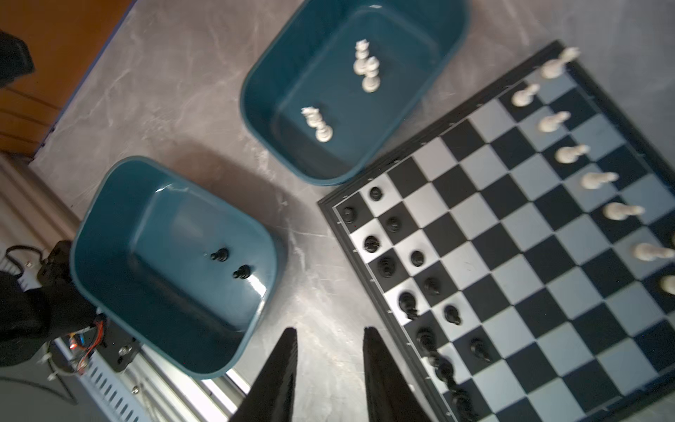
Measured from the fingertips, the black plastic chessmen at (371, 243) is eighteen centimetres away.
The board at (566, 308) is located twenty-eight centimetres from the end effector's fingertips.
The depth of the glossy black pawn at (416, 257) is twenty-six centimetres.
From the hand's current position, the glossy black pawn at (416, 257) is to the right.
